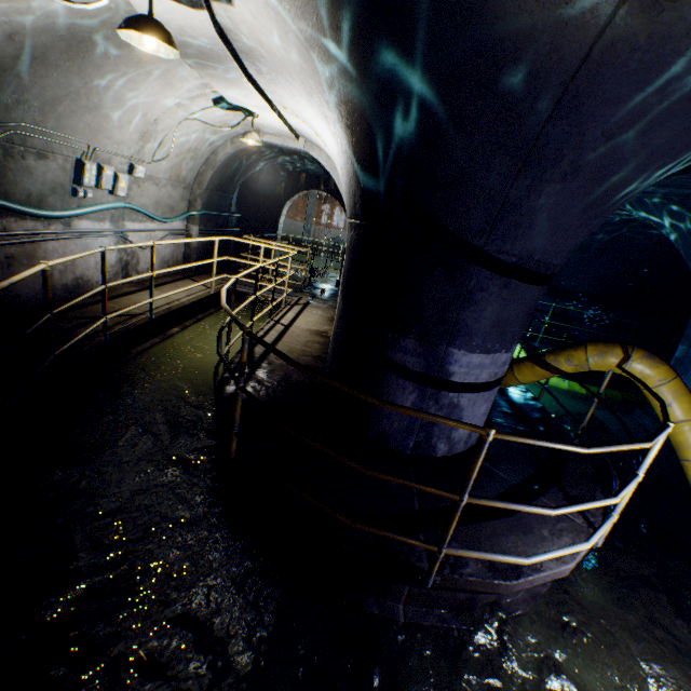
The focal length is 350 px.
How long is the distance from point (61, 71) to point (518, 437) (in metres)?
6.39

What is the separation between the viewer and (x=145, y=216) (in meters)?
7.48

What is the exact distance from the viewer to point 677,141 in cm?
247

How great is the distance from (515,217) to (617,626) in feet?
12.5

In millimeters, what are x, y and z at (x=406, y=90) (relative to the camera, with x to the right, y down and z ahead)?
(433, -1812, 2451)

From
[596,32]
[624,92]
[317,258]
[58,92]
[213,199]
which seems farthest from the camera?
[317,258]

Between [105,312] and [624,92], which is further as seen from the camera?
[105,312]

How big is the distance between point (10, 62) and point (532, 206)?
18.2 ft

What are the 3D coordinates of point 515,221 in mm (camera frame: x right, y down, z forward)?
(1377, -1001, 2797)

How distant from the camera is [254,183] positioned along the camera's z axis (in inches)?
563

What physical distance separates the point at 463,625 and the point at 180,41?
6673 mm

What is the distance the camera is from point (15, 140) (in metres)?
4.39

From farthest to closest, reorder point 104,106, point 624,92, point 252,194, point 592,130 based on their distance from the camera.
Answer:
1. point 252,194
2. point 104,106
3. point 592,130
4. point 624,92

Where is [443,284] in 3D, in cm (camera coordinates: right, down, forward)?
(89, -55, 314)

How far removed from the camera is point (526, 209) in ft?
8.95

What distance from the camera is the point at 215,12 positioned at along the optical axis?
3436 millimetres

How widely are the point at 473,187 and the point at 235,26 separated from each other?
3034 mm

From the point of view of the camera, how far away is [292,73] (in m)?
3.54

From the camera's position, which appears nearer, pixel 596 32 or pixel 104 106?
pixel 596 32

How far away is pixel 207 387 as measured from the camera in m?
6.11

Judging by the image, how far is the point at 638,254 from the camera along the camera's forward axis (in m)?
10.3

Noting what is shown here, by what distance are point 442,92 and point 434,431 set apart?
2.98 metres

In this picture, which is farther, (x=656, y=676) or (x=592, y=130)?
(x=656, y=676)
